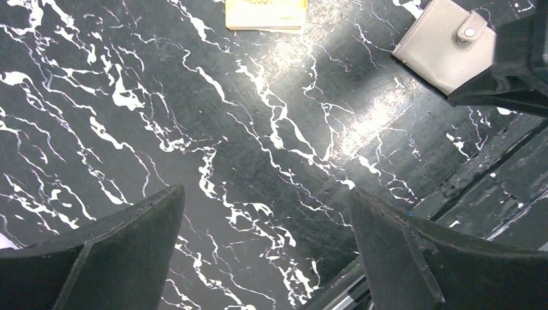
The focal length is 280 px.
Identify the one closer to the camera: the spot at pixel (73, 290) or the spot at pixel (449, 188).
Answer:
the spot at pixel (73, 290)
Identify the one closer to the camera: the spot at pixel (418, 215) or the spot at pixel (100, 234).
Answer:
the spot at pixel (100, 234)
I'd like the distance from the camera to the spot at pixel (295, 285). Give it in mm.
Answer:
~376 millimetres
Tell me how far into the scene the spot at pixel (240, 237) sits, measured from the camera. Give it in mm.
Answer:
~368 millimetres
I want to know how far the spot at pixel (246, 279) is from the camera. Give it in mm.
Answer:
~377 millimetres
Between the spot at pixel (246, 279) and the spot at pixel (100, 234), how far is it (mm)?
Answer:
~330 millimetres
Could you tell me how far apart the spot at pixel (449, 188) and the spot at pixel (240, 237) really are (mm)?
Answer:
~279 millimetres
